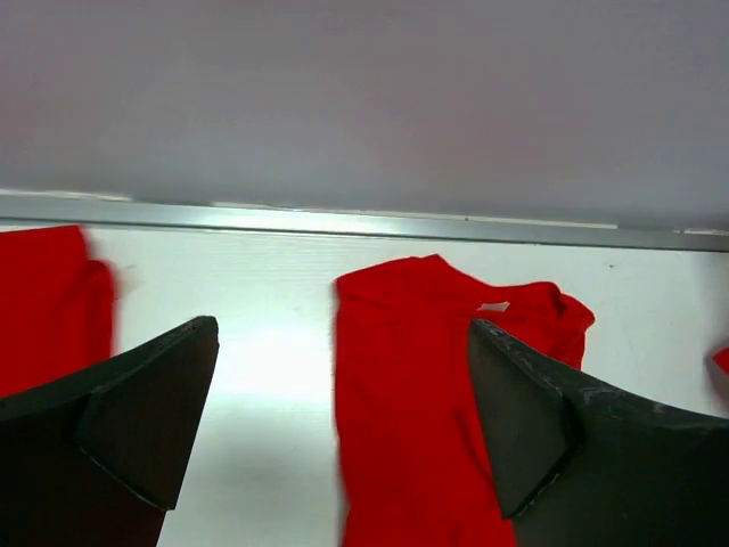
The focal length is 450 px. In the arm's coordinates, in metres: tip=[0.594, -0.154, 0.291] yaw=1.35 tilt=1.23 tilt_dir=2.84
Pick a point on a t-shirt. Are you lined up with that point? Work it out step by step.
T-shirt: pixel (416, 473)
Spot straight below the gripper: (287, 393)
Gap right in the picture ≈ 0.115 m
Gap up in the picture ≈ -0.068 m
Picture right, in the arm's axes = (cos(yaw), sin(yaw)) = (cos(1.35), sin(1.35)) = (0.219, 0.976)
Picture up, in the arm's axes = (-sin(yaw), cos(yaw)) = (-0.976, 0.219)
Move = gap right * picture right + gap up * picture up = 0.115 * (0.219, 0.976) + (-0.068) * (-0.976, 0.219) = (0.092, 0.097) m
Goal = tip + move = (0.594, -0.154) + (0.092, 0.097) = (0.686, -0.057) m
Distance to move = sqrt(0.092^2 + 0.097^2) = 0.134 m
Lined up (within 0.02 m)? 0.134 >= 0.02, so no
